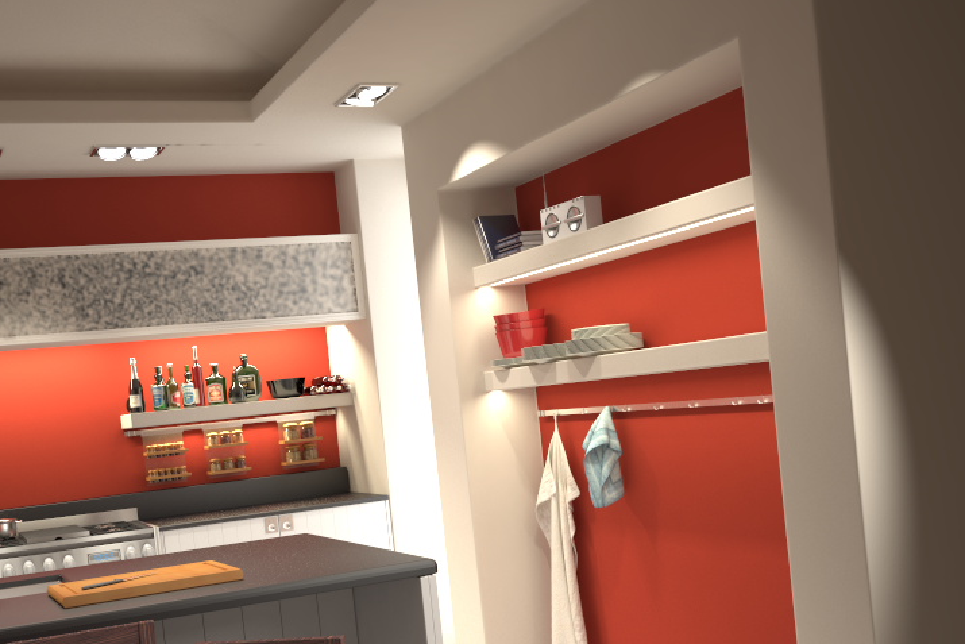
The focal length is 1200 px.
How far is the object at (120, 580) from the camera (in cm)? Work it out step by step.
Edge pixels: (82, 588), (151, 571)
Real size ≈ 23.0 cm
Size in the image = √((151 − 82)² + (588 − 571)²) = 71 px
Depth = focal length × real size ÷ size in the image = 1200 × 23.0 ÷ 71 = 388.7 cm
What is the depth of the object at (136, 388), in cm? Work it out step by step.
Edge pixels: (131, 357), (137, 412)
Real size ≈ 32.8 cm
Size in the image = √((137 − 131)² + (412 − 357)²) = 55 px
Depth = focal length × real size ÷ size in the image = 1200 × 32.8 ÷ 55 = 715.6 cm
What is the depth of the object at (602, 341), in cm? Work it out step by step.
Edge pixels: (575, 340), (642, 337)
Real size ≈ 29.4 cm
Size in the image = √((642 − 575)² + (340 − 337)²) = 67 px
Depth = focal length × real size ÷ size in the image = 1200 × 29.4 ÷ 67 = 526.6 cm
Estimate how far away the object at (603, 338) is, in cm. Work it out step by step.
Edge pixels: (575, 339), (640, 345)
Real size ≈ 28.6 cm
Size in the image = √((640 − 575)² + (345 − 339)²) = 65 px
Depth = focal length × real size ÷ size in the image = 1200 × 28.6 ÷ 65 = 528.0 cm
